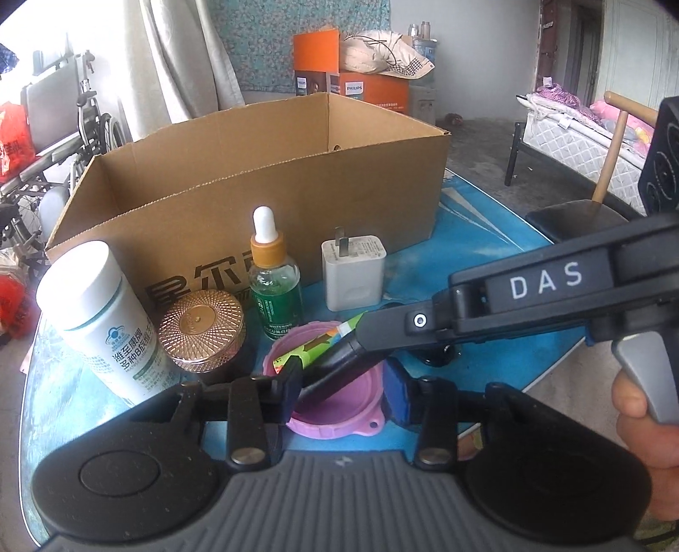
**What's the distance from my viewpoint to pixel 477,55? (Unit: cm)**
208.8

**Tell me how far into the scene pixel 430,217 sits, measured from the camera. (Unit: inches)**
11.5

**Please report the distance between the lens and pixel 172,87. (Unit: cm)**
90.1

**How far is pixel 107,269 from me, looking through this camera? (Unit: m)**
0.123

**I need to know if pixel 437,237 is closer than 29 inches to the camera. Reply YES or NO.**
YES

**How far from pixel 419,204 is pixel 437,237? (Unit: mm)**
62

